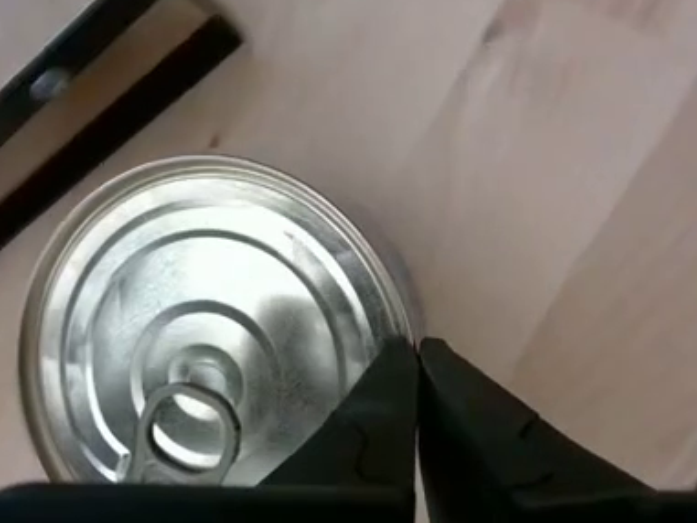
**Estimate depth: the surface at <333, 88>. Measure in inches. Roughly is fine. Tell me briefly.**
Approximately 6 inches.

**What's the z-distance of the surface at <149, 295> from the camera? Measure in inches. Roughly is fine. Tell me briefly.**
Roughly 5 inches from the viewpoint.

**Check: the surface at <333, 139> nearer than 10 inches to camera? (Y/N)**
Y

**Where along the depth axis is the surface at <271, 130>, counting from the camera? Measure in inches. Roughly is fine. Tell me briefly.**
Roughly 6 inches from the viewpoint.

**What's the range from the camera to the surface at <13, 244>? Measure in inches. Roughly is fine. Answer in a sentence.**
The surface at <13, 244> sits about 7 inches away.

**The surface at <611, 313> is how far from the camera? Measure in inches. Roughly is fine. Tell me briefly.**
5 inches or so.

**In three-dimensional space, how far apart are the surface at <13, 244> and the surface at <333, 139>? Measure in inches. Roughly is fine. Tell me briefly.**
Somewhere around 4 inches.

